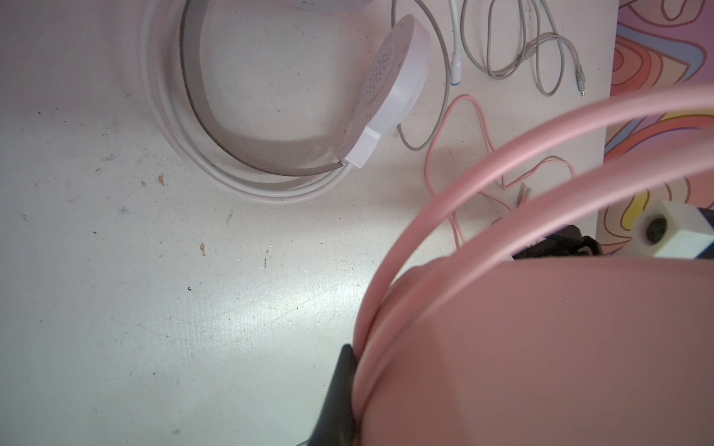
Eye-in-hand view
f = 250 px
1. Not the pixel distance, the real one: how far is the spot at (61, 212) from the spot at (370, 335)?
About 9.9 inches apart.
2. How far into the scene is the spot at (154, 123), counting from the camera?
It's 8.0 inches away.
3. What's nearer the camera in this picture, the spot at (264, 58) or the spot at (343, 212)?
Looks like the spot at (264, 58).
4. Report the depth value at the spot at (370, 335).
It's roughly 3.2 inches from the lens.
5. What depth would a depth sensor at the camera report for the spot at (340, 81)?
The spot at (340, 81) sits about 10.6 inches away.
